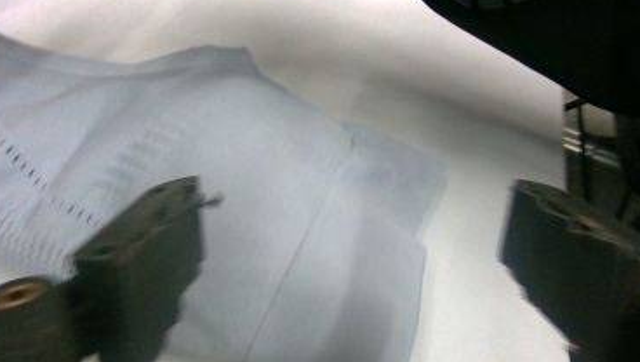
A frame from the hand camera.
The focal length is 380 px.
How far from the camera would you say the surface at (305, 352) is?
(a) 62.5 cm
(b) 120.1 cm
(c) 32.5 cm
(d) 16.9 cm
d
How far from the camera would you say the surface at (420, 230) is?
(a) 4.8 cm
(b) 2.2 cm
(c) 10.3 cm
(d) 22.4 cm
d
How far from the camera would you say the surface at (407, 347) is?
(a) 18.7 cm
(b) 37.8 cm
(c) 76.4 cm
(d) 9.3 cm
a
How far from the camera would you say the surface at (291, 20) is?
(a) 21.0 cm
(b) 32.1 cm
b
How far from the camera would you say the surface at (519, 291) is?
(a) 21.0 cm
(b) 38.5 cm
a
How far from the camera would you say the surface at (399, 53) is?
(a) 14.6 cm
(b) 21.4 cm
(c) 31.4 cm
c
